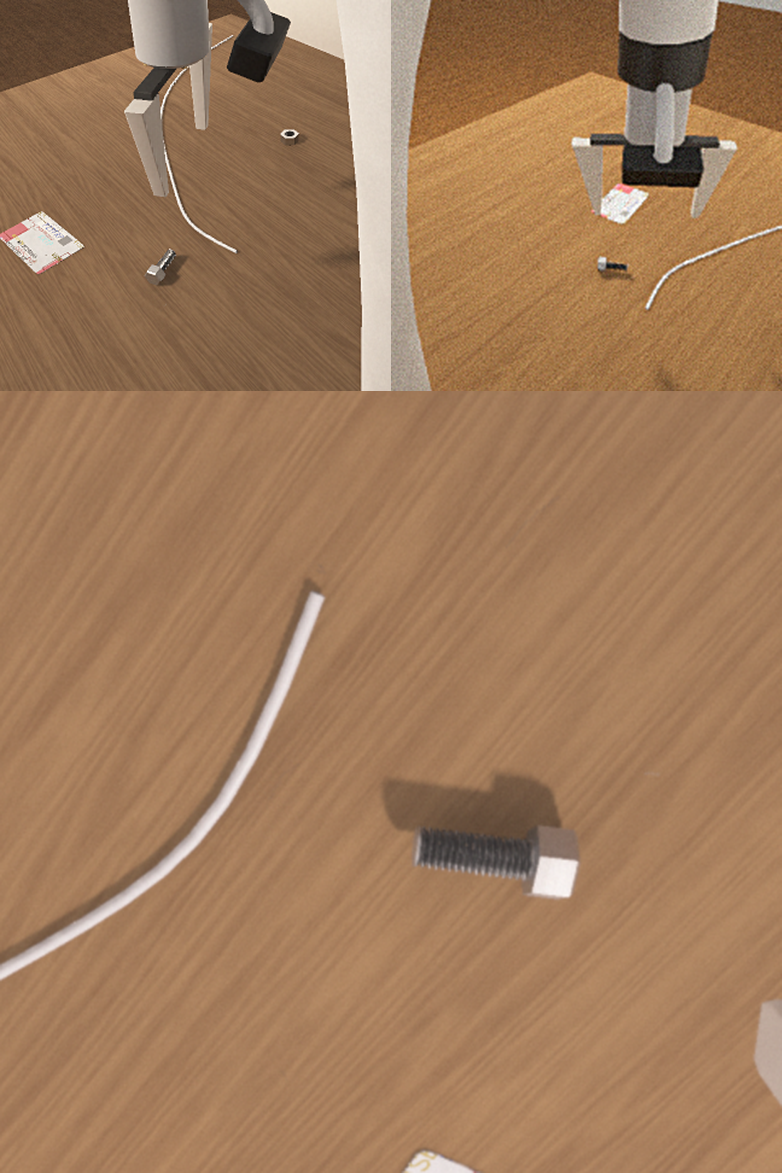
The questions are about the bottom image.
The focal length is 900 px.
Q: From the camera, how far is the spot at column 270, row 660 (m)? No need to be exact. Number only.
A: 0.20
Q: how far apart the bolt at pixel column 503, row 855 and the spot at column 270, row 660
Use m. No need to be exact. Number only.
A: 0.07
Q: What's the depth of the bolt at pixel column 503, row 855 in this frame (m)? No need to be exact. Number only.
A: 0.21
Q: How far is the spot at column 157, row 730 from the spot at column 629, row 725 (m)? No need to be exact. Number only.
A: 0.11
Q: Is the spot at column 94, row 1051 farther from the camera than the spot at column 557, row 513, or is it the other way around?
A: spot at column 94, row 1051
